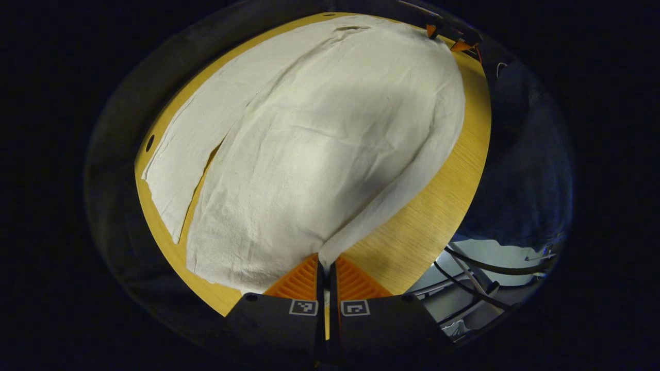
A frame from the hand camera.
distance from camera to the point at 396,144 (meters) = 0.133
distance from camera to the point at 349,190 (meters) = 0.137
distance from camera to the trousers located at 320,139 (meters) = 0.139
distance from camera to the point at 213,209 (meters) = 0.149
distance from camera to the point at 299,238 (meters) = 0.142
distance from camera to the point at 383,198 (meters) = 0.134
